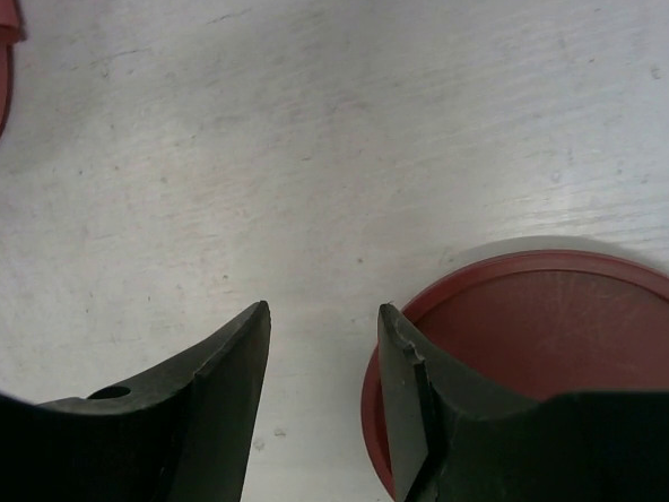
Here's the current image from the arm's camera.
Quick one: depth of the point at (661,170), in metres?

Approximately 0.142 metres.

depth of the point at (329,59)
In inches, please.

Estimated at 6.4 inches.

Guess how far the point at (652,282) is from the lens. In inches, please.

Maybe 5.7 inches.

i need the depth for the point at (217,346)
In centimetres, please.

Depth: 10.3 centimetres.

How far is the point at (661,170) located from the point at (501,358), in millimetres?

About 86 millimetres apart.

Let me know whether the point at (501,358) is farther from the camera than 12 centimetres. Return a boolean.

True

